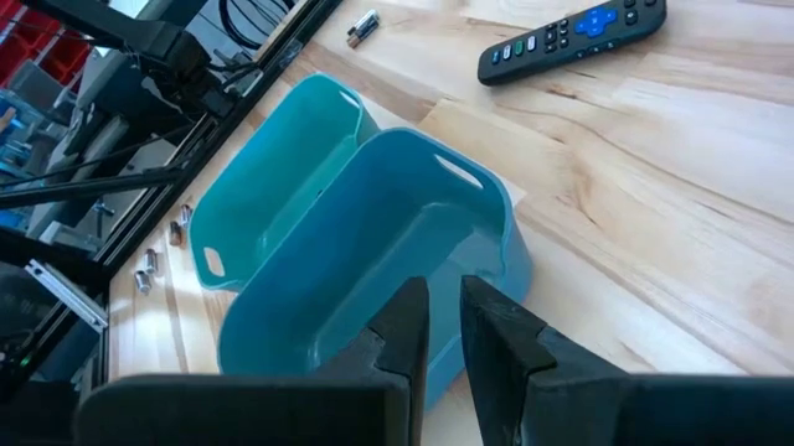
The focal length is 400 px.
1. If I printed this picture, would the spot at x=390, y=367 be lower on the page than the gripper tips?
Yes.
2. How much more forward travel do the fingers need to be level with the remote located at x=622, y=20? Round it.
Approximately 22 centimeters.
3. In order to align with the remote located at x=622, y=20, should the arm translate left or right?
right
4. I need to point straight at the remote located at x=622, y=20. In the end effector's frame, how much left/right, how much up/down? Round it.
14 centimeters right; 9 centimeters up.
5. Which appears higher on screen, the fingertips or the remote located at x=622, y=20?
The remote located at x=622, y=20.
